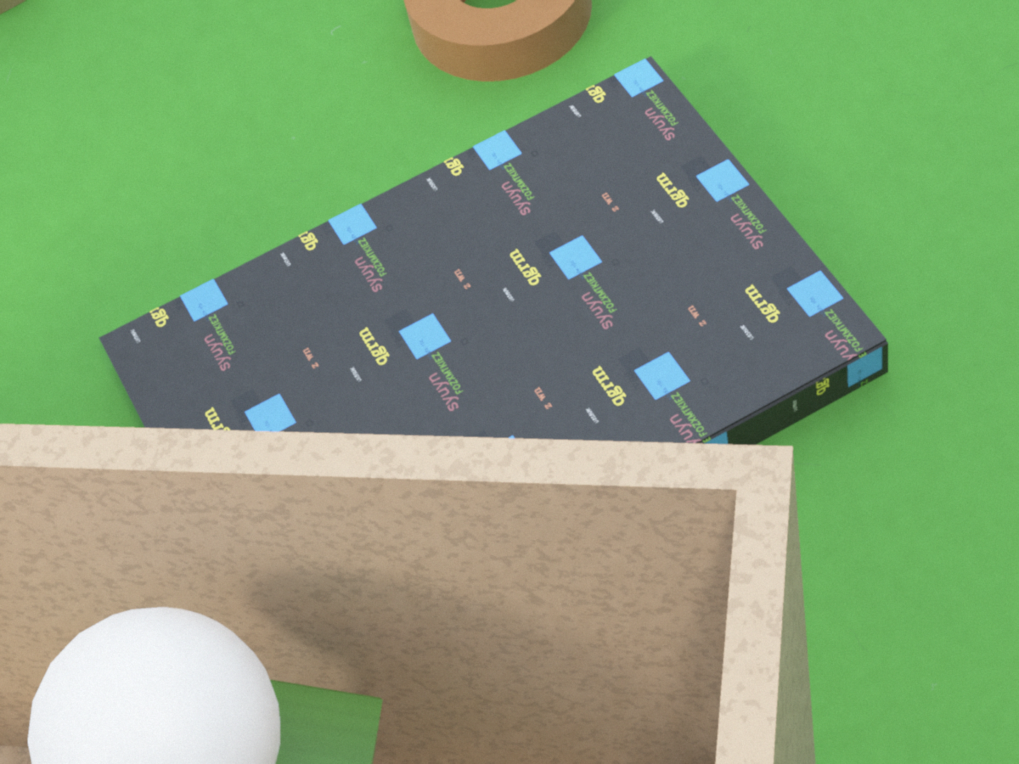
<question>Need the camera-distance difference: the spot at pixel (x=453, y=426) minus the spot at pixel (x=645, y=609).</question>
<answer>The spot at pixel (x=453, y=426) is farther by 15.3 cm.</answer>
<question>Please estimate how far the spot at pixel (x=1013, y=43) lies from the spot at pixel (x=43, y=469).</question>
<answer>My estimate is 39.9 cm.</answer>
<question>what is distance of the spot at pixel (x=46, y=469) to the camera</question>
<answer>45.8 cm from the camera.</answer>
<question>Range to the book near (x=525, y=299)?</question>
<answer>Somewhere near 65.4 cm.</answer>
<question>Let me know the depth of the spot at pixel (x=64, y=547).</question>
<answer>Somewhere near 49.1 cm.</answer>
